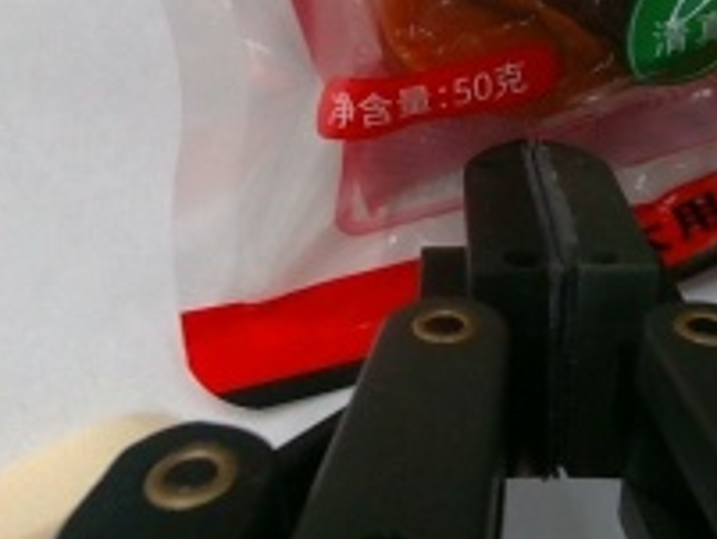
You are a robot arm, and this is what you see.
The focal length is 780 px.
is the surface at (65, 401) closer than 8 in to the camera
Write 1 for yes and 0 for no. 1
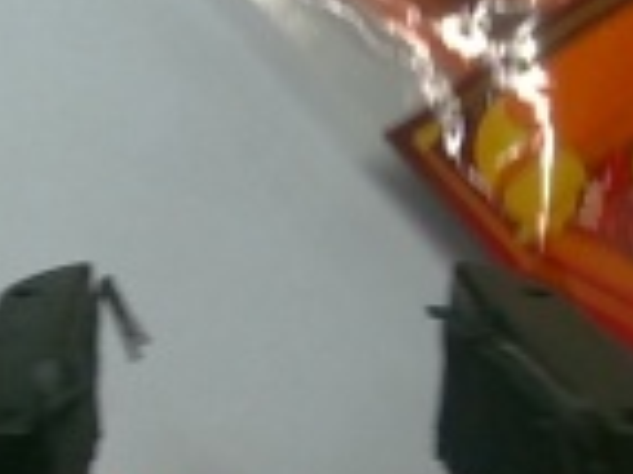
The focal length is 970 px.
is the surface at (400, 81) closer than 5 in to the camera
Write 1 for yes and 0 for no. 0
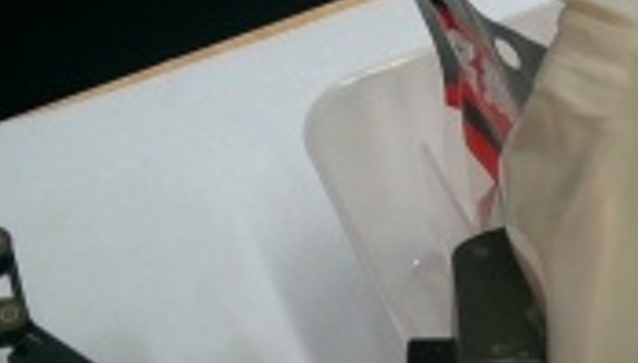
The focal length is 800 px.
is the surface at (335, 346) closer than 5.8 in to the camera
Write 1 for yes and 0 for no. 0
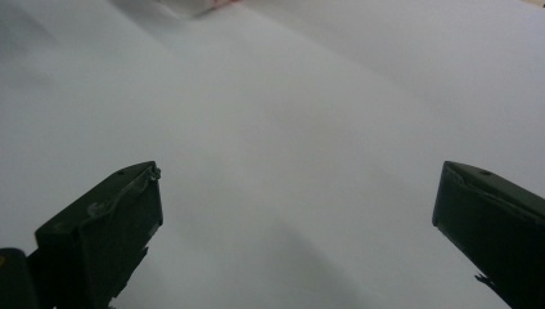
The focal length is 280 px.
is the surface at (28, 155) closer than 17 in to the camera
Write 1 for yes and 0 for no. 1
